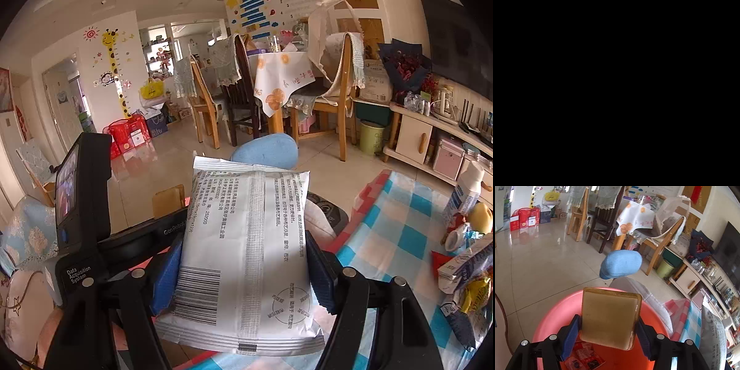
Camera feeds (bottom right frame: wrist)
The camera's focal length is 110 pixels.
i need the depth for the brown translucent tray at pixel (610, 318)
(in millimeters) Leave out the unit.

98

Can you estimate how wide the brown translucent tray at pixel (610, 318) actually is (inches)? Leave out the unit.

2.2

